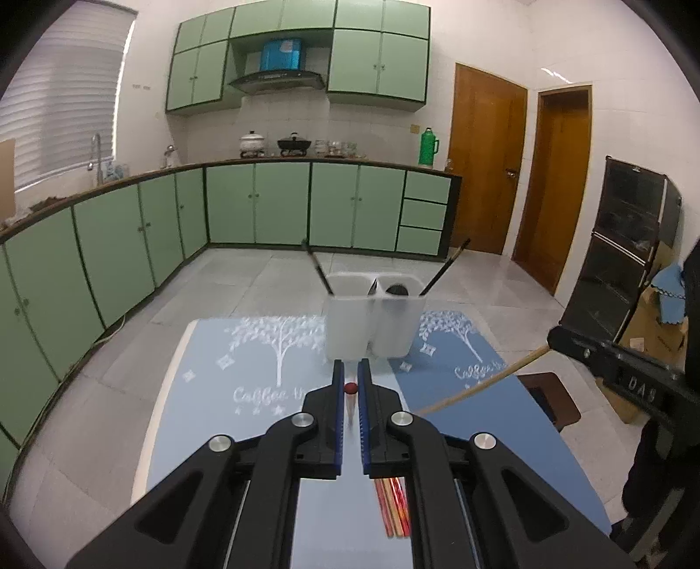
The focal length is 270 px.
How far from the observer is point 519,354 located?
4.093 feet

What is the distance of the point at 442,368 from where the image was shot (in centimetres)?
42.0

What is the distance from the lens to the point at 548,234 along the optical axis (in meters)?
2.126

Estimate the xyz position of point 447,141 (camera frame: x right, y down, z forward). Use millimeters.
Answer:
(966, -1542, 2198)

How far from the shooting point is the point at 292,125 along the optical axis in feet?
7.049

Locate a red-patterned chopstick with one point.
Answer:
[350,388]

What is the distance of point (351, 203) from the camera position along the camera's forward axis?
2.035 m

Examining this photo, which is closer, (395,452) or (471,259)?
(395,452)

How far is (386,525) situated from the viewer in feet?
0.650

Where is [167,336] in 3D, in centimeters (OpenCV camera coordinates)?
(-93.5, 20.2, 113.8)

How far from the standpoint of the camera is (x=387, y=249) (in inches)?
87.72

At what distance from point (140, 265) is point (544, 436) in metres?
1.870

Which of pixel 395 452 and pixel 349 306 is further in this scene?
pixel 349 306

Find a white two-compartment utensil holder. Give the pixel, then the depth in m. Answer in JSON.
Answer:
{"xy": [372, 324], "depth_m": 0.393}

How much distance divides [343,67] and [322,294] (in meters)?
1.797

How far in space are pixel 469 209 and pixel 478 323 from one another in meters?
1.593

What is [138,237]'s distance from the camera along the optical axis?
1183 mm

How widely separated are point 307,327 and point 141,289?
1.437 metres

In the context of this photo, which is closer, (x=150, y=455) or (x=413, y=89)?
(x=150, y=455)
